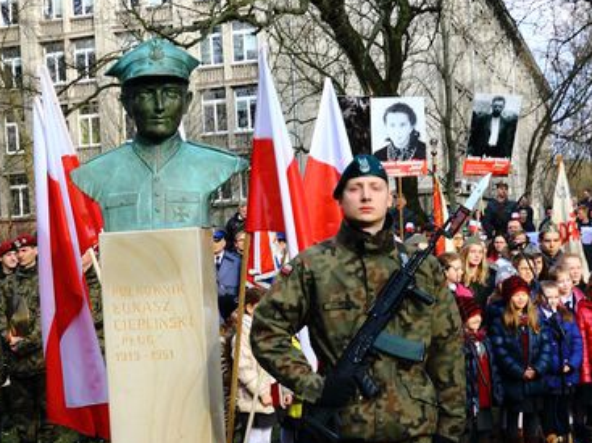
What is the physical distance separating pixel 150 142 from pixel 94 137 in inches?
1452

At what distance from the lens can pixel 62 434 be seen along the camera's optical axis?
32.7 feet

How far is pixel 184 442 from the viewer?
4323mm

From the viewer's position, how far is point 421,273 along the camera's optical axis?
4022mm

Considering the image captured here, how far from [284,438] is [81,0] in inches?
1443

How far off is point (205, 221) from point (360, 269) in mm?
1006

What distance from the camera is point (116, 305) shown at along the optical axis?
172 inches

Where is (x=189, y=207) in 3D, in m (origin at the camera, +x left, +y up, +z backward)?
(0.54, 0.07, -4.58)

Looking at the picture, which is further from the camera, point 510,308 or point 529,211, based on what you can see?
point 529,211

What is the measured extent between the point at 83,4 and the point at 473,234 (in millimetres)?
34026

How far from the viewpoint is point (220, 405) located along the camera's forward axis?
14.8 feet

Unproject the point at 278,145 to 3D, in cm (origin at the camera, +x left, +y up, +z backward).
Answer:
(11, 46, -551)

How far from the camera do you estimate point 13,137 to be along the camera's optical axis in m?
41.4

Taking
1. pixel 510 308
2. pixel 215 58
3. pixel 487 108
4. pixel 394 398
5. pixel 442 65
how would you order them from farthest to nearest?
1. pixel 215 58
2. pixel 442 65
3. pixel 487 108
4. pixel 510 308
5. pixel 394 398

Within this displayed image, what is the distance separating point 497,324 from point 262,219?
114 inches

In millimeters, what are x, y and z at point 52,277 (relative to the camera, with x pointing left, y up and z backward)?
(1493, -346, -5448)

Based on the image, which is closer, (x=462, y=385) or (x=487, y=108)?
(x=462, y=385)

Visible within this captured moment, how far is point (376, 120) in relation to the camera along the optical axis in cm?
1225

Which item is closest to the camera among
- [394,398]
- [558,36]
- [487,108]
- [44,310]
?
[394,398]

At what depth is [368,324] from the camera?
390 cm

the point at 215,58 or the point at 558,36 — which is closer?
the point at 558,36

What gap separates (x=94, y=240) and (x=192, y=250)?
2.09 meters

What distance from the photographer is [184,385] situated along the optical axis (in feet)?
14.2
